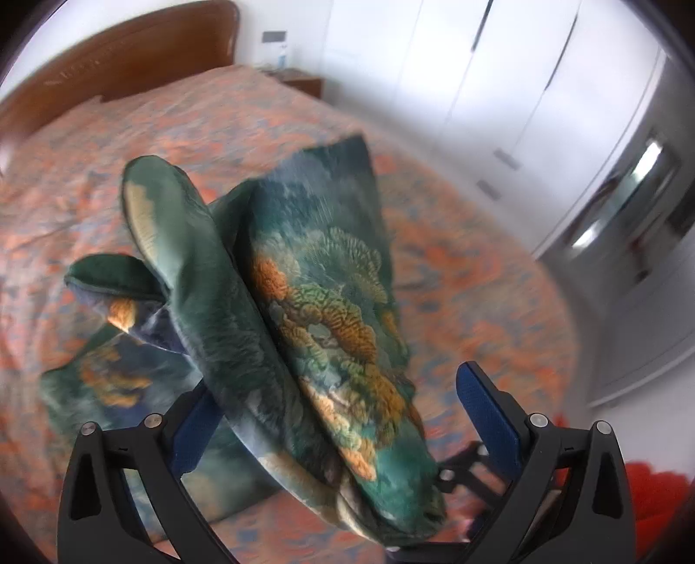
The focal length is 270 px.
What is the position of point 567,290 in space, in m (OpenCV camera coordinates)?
(1.448, 0.024, 1.294)

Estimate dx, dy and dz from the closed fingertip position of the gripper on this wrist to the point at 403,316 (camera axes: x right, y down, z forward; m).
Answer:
(0.081, 0.007, 0.232)

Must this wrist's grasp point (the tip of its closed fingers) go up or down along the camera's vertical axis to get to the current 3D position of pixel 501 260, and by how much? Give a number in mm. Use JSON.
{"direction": "up", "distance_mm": 86}

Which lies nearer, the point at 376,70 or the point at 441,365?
the point at 441,365

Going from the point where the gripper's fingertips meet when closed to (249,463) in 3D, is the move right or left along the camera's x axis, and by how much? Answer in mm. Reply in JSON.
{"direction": "left", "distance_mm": 100}

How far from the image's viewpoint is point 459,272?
432 millimetres

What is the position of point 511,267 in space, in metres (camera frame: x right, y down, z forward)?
(0.322, -0.036, 0.447)

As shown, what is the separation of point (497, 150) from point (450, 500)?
1.361 meters

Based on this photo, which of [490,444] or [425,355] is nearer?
[490,444]

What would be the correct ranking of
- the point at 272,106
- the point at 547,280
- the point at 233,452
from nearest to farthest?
1. the point at 233,452
2. the point at 547,280
3. the point at 272,106

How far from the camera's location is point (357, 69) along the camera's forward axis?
1.371 metres

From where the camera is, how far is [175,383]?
0.833 feet

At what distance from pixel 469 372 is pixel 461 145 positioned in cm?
144.2

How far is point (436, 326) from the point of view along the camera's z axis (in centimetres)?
36.8

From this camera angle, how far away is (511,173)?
1023 millimetres

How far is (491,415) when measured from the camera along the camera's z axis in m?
0.072

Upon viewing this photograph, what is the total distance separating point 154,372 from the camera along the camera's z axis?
25.3 centimetres

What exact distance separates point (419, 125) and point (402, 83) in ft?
0.950

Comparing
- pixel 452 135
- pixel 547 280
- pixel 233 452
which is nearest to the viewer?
pixel 233 452

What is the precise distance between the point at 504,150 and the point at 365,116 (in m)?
0.995

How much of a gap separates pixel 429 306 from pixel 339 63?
1.970 meters

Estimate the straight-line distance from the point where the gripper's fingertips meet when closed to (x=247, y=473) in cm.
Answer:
20.8

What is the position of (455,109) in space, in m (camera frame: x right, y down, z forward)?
(0.569, -0.916, 1.071)

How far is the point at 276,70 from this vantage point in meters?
1.300

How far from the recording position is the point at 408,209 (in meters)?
0.483

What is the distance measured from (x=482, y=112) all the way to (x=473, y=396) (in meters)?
1.394
